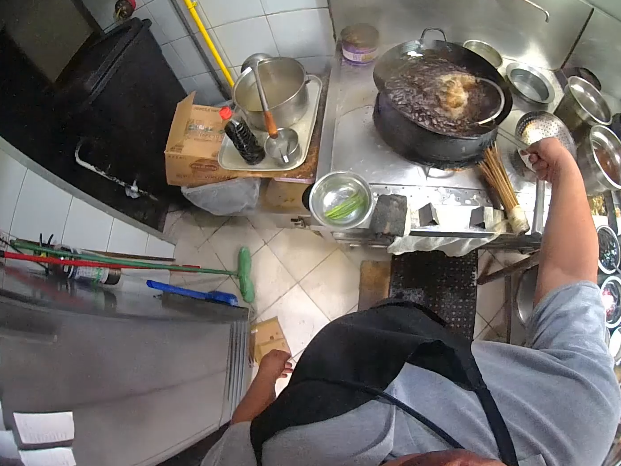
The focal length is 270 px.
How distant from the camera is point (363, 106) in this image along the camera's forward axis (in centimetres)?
93.7

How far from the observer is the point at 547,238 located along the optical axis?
1.004 feet

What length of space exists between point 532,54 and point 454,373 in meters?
1.497

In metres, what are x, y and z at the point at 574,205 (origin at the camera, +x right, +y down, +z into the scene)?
(0.399, -0.034, 0.268)

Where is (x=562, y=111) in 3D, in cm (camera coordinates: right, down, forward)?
(93.7, -44.8, 61.4)

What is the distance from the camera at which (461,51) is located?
2.292ft

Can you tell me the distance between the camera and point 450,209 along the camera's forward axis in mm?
705

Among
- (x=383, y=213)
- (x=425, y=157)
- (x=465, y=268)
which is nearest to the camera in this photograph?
(x=383, y=213)

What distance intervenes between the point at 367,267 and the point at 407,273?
0.719ft

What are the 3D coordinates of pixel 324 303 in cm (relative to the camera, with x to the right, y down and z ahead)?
(6.6, 36.6, 138.4)

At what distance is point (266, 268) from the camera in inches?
60.69

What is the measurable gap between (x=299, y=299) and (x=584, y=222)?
130.9cm

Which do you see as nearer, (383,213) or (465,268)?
(383,213)

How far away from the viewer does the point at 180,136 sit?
0.937 m

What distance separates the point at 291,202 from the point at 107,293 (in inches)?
41.09

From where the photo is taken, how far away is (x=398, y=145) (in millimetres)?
793

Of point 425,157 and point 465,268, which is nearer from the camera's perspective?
point 425,157

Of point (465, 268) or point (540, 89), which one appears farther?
point (465, 268)

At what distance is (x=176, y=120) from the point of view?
3.073 feet

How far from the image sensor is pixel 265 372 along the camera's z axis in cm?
60.4

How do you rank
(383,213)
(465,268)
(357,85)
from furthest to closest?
(465,268) → (357,85) → (383,213)

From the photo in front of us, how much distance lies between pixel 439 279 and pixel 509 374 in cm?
123.3

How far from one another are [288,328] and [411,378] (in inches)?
47.88
